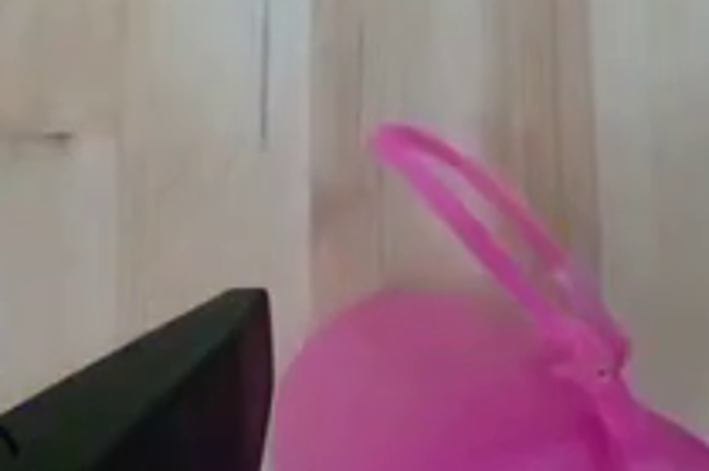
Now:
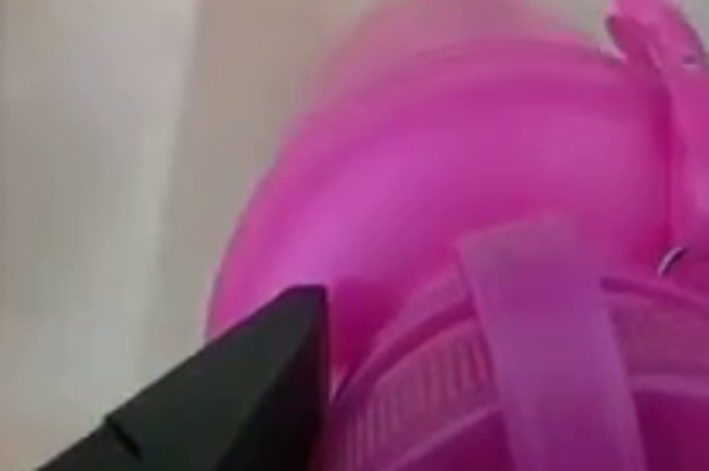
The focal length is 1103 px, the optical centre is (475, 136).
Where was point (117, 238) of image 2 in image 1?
out of view
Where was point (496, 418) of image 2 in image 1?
moved
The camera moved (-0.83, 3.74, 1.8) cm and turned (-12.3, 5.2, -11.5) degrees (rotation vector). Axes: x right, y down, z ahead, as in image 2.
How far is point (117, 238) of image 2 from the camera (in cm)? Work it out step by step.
In image 1: out of view, so can't triangulate
Estimated depth ≈ 26.7 cm
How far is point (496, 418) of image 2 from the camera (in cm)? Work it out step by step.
In image 1: it moved, so can't triangulate
Estimated depth ≈ 7.2 cm
